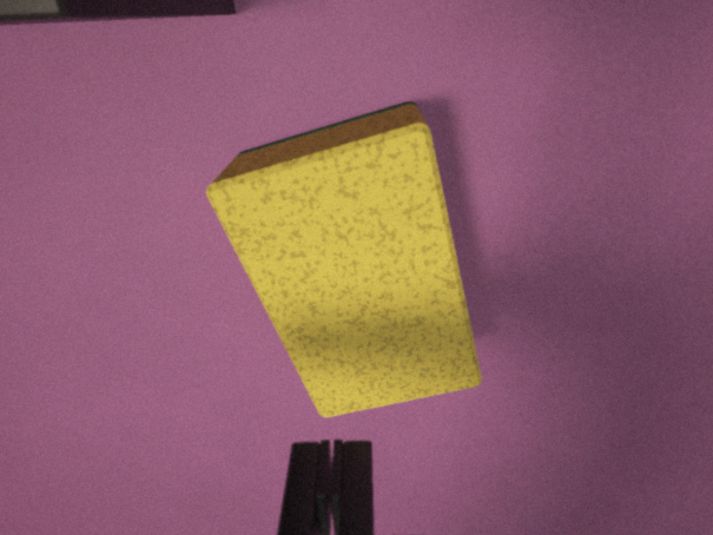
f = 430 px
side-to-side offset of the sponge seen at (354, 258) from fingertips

0.5 centimeters to the right

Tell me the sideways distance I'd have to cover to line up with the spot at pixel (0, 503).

24.3 centimeters to the left

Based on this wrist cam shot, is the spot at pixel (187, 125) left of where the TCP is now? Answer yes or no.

Yes

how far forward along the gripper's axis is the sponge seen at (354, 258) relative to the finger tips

6.0 centimeters

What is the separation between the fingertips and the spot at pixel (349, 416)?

14.3 centimeters

